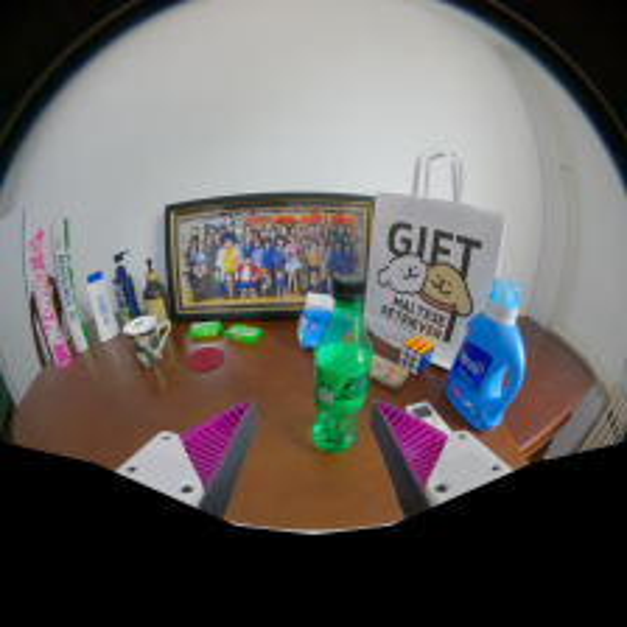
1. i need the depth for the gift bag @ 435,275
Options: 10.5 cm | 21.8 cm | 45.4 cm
45.4 cm
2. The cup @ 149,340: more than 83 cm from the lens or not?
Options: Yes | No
No
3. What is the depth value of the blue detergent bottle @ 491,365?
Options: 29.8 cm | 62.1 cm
29.8 cm
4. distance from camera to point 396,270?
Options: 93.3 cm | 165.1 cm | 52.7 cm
52.7 cm
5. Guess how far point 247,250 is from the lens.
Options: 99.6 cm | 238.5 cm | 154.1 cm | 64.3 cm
64.3 cm
